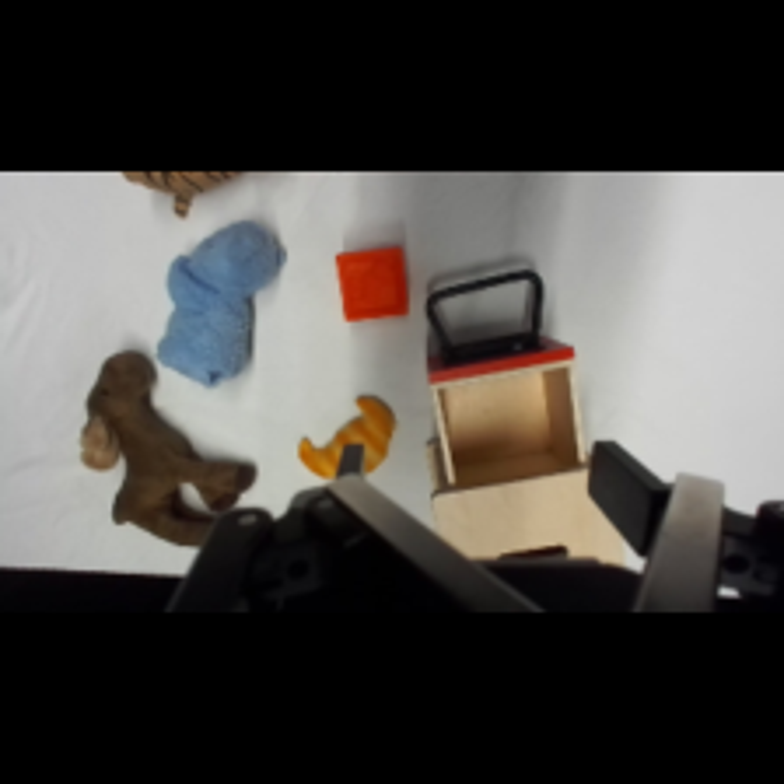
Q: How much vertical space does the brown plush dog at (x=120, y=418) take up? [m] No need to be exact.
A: 0.03m.
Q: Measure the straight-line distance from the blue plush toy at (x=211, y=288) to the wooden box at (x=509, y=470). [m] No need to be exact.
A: 0.32m.
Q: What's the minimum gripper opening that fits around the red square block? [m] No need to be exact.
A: 0.05m.
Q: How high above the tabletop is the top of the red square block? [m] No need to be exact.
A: 0.05m.
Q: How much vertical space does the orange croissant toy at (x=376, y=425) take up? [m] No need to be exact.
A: 0.02m.
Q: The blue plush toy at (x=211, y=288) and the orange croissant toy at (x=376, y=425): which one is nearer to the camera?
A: The blue plush toy.
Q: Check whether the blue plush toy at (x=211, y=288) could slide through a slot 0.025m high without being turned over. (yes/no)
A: No.
